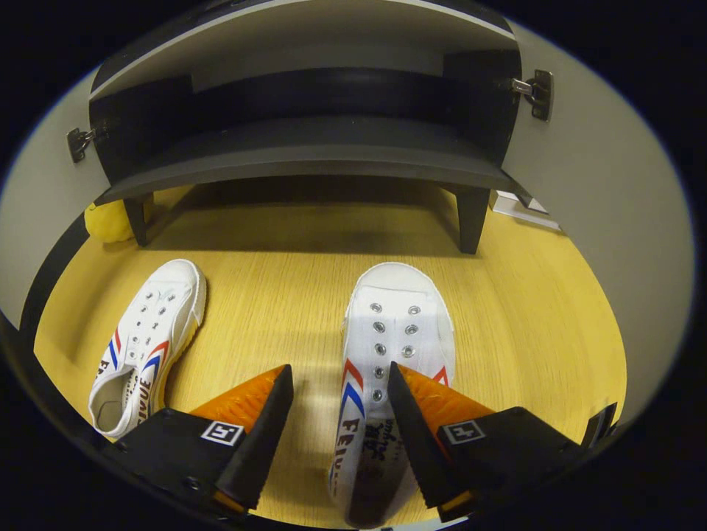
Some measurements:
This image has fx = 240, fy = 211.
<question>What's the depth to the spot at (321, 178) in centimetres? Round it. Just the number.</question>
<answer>36</answer>
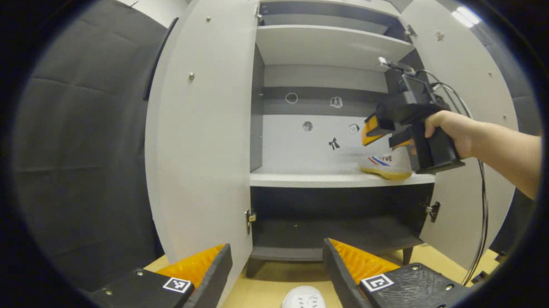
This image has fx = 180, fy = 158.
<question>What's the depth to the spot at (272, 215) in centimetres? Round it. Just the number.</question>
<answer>56</answer>
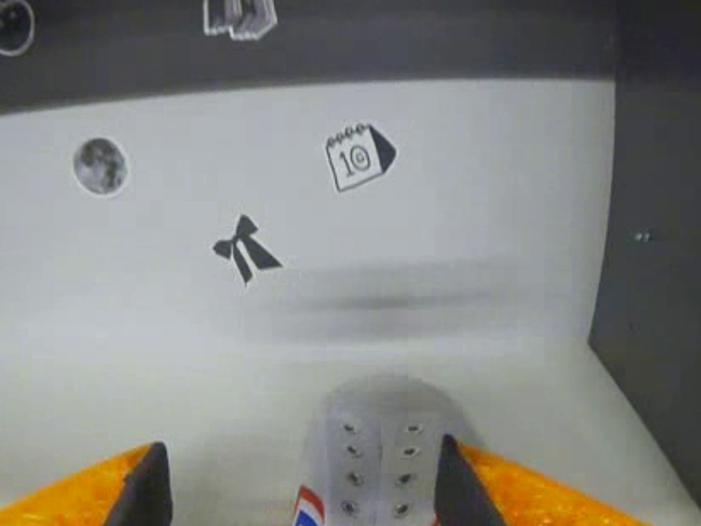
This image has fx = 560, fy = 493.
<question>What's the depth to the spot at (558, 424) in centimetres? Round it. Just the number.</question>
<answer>29</answer>
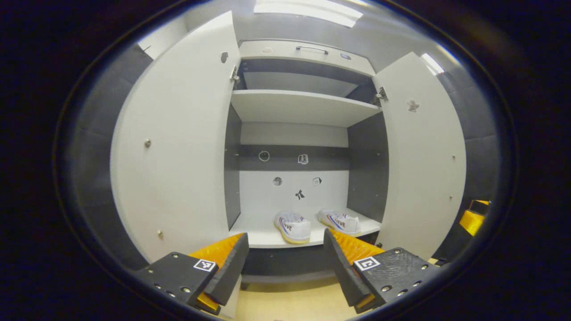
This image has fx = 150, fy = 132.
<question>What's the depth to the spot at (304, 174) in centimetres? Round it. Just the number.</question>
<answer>65</answer>
